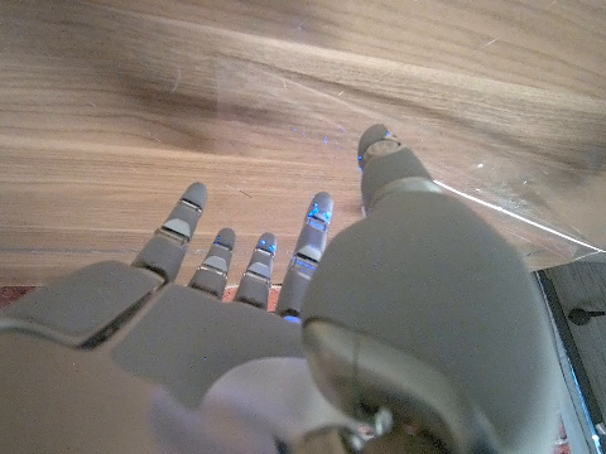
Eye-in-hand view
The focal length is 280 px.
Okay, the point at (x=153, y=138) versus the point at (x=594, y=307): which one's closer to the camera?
the point at (x=153, y=138)
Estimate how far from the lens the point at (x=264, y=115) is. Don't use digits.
twenty-one centimetres
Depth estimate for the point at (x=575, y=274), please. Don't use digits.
one hundred seventy-eight centimetres
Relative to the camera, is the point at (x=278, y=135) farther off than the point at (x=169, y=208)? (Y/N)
N
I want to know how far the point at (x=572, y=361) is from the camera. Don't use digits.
one hundred seventy-seven centimetres
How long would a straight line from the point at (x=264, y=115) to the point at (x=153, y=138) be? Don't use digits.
nine centimetres
